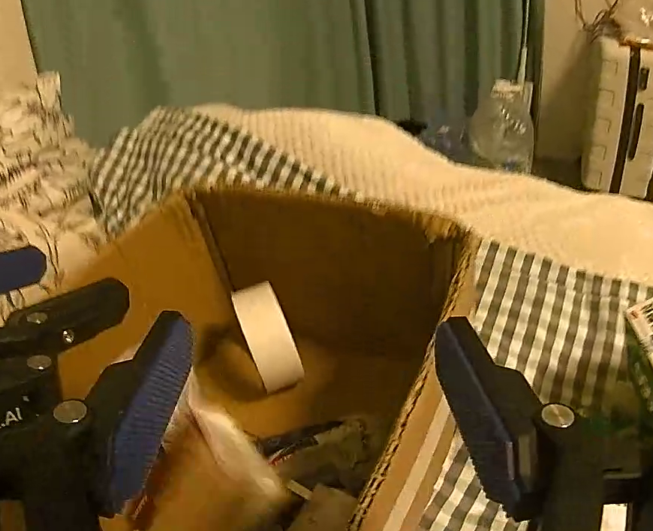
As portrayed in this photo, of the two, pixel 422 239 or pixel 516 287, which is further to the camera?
pixel 516 287

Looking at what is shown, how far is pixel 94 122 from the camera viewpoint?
100.9 centimetres

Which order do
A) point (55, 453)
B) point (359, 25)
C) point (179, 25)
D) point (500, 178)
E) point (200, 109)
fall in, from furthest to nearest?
point (359, 25) > point (179, 25) > point (200, 109) > point (500, 178) > point (55, 453)

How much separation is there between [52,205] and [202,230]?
15.1cm

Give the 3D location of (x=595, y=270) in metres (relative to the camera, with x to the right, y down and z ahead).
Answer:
(0.262, 0.013, 0.397)

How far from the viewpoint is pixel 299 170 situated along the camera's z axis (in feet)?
1.689

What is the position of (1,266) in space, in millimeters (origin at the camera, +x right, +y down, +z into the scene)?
(-140, 5, 164)

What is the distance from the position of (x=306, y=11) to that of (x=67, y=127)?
163.1 centimetres

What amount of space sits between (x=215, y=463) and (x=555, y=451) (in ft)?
0.630

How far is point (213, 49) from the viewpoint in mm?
1281

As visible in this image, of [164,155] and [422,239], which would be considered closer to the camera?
[422,239]

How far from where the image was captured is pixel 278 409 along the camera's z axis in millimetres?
343

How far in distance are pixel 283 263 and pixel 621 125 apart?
153.1 centimetres

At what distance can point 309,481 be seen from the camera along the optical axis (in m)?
0.259

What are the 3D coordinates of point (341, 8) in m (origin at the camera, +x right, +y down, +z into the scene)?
(0.078, -1.188, 1.917)

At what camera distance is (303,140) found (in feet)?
1.747

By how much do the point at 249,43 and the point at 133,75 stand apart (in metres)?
0.518

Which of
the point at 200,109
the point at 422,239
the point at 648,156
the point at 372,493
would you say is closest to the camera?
the point at 372,493

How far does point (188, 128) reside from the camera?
56.8 centimetres

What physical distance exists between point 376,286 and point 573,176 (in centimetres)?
178.8

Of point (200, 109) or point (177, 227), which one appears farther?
point (200, 109)

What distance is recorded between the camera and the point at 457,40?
1870 millimetres

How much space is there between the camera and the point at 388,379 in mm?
342
